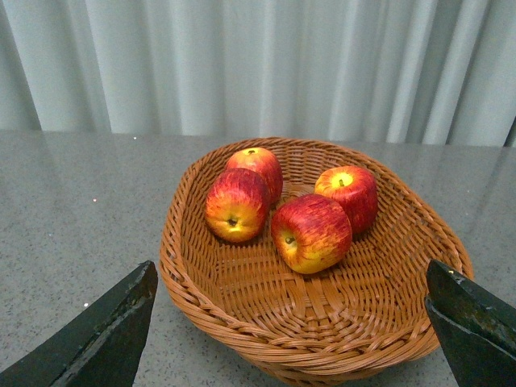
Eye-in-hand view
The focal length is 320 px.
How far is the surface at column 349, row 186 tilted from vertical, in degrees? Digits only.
70
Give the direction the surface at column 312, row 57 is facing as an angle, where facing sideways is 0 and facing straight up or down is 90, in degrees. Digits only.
2
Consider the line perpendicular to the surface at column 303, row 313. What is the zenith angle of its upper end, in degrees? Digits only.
1
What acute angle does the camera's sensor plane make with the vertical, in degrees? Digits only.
29
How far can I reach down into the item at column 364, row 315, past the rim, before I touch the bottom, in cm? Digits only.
6
